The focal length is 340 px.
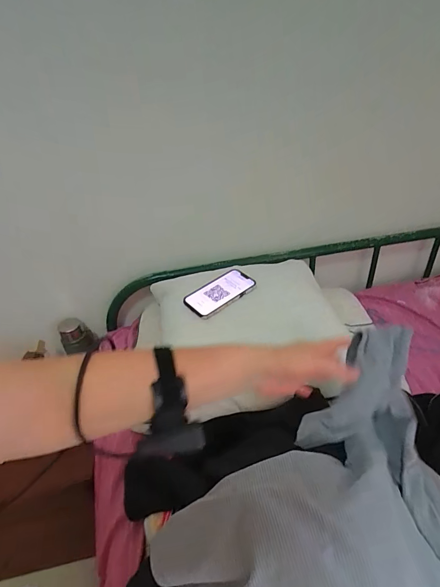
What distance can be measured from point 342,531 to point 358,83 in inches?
23.67

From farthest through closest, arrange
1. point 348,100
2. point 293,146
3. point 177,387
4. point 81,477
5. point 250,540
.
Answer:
point 81,477, point 293,146, point 348,100, point 250,540, point 177,387

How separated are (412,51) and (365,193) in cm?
35.3

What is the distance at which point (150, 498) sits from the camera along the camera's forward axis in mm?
570

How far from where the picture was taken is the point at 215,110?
382 millimetres

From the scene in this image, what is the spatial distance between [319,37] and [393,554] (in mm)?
561

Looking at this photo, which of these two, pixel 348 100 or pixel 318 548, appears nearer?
pixel 318 548

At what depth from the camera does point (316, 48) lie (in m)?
0.368

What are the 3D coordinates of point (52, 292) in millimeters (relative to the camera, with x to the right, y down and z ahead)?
(-436, -3, 884)

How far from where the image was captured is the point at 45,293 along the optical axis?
2.880 ft

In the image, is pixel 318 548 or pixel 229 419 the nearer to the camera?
pixel 318 548

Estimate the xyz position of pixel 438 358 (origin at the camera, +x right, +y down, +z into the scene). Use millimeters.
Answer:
(520, 155, 805)

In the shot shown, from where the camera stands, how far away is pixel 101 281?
88.8 cm

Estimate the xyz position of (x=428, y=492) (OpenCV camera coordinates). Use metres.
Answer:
(0.298, 0.284, 0.485)

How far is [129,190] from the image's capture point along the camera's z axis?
0.509 metres

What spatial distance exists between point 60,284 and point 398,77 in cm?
83.2

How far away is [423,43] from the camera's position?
516 mm

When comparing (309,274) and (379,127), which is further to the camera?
(309,274)

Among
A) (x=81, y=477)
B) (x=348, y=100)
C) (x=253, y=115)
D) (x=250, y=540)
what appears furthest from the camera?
(x=81, y=477)

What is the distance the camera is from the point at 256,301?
0.819 metres

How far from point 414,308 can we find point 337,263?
0.239 metres

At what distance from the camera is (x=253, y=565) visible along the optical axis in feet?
1.267

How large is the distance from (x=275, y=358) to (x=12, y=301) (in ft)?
2.499
